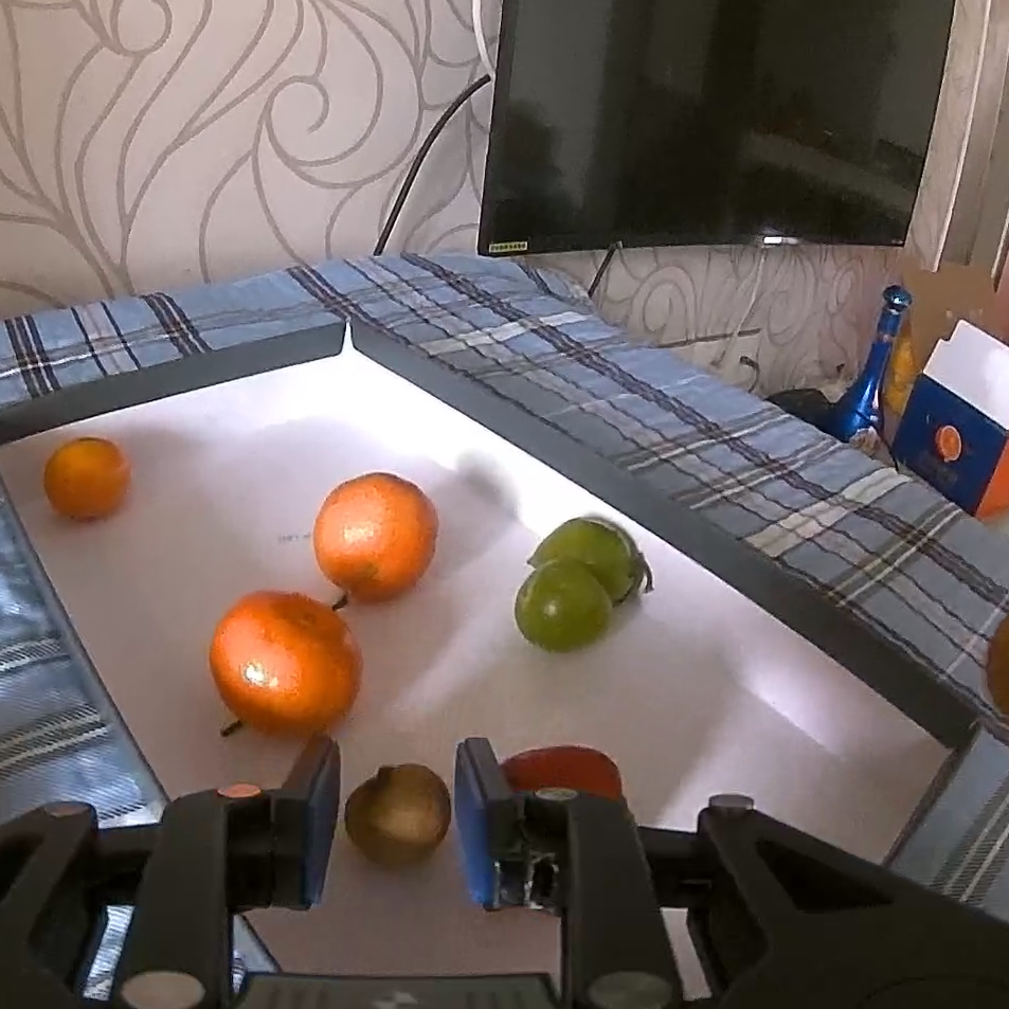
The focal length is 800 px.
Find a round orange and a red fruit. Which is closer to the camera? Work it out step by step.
Round orange: at (285, 660), depth ≈ 19.2 cm
Red fruit: at (568, 766), depth ≈ 16.3 cm
Comparison: 16.3 < 19.2
Closer: red fruit
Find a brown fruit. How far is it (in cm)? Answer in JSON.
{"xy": [402, 808], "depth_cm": 15.5}
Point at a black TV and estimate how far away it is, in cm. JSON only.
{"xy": [703, 72], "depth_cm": 63.9}
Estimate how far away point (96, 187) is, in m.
0.517
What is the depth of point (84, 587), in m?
0.257
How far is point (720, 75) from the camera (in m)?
0.654
